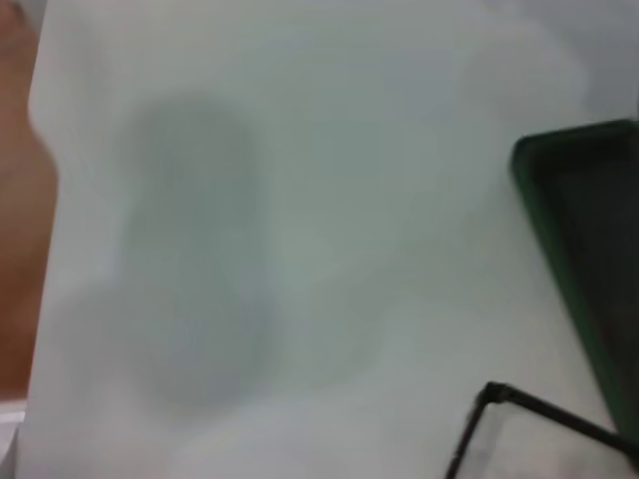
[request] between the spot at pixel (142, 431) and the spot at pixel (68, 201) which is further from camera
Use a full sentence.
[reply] Ranking the spot at pixel (142, 431) and the spot at pixel (68, 201) by depth, the farther comes out as the spot at pixel (68, 201).
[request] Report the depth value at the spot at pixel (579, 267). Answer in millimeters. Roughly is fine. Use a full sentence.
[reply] The distance from the camera to the spot at pixel (579, 267) is 309 mm.
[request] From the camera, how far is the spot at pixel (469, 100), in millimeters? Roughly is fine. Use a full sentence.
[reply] In camera coordinates, the spot at pixel (469, 100) has a depth of 367 mm.
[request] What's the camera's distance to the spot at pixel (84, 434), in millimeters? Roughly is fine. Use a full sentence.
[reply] Seen from the camera, the spot at pixel (84, 434) lies at a depth of 288 mm.
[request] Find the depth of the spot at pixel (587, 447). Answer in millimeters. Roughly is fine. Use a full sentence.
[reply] From the lens, the spot at pixel (587, 447) is about 282 mm away.
